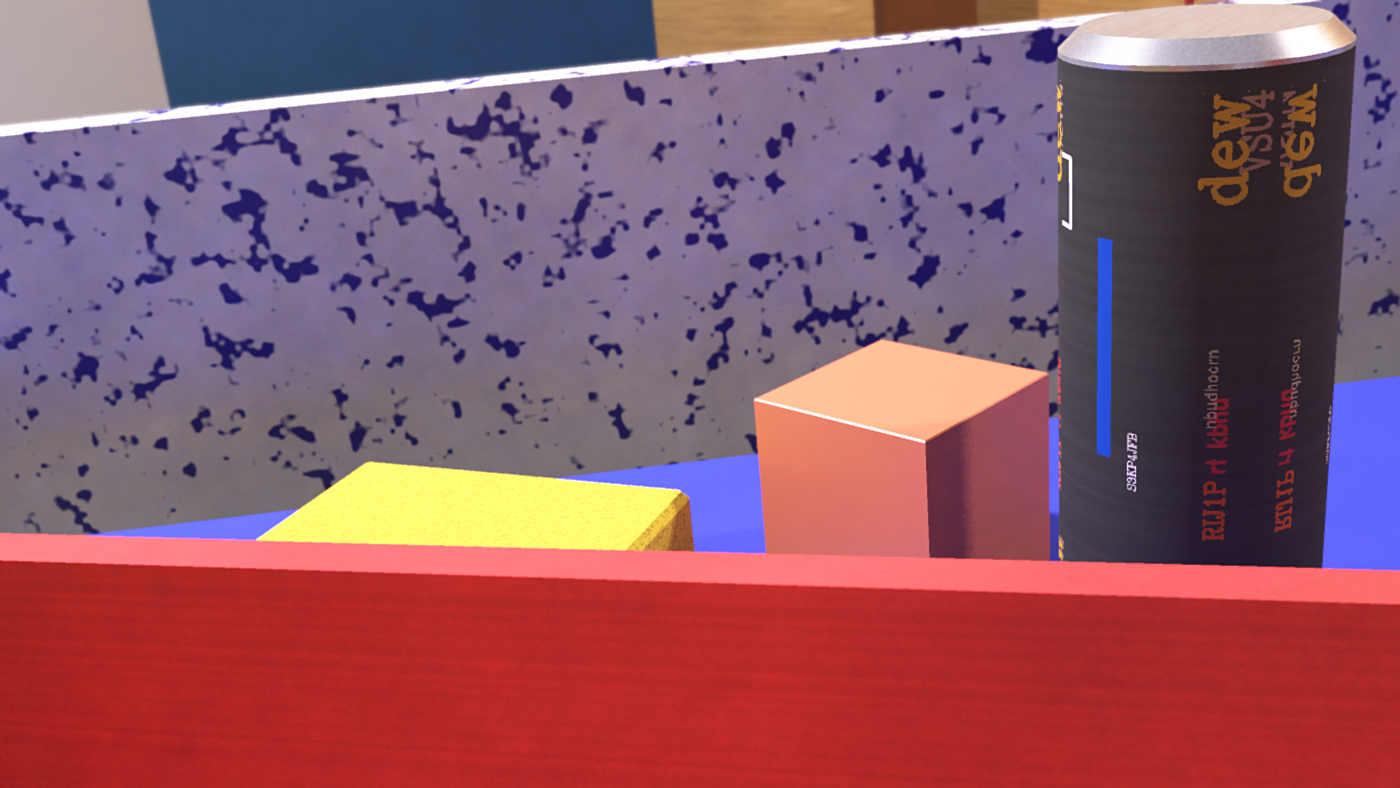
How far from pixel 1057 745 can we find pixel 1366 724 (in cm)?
4.0

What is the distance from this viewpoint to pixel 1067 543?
31.6 cm

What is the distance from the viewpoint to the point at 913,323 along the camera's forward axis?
530mm

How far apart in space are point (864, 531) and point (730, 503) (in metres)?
0.081

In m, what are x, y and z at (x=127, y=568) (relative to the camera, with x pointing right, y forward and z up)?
(-0.090, 0.239, -0.028)

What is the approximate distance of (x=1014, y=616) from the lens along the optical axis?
20.7 centimetres

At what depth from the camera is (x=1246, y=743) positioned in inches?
8.10

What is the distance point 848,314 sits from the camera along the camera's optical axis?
1.725ft

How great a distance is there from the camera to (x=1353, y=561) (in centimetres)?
35.9

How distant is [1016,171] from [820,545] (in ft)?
0.688

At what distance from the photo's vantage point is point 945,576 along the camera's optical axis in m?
0.211

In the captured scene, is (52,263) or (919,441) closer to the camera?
(919,441)

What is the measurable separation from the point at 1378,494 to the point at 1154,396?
0.141 meters

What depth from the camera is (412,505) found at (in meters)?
0.369

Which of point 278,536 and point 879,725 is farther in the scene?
point 278,536

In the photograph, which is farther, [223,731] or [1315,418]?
[1315,418]

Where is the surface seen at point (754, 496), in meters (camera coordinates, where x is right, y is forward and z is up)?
(0.015, 0.423, -0.029)
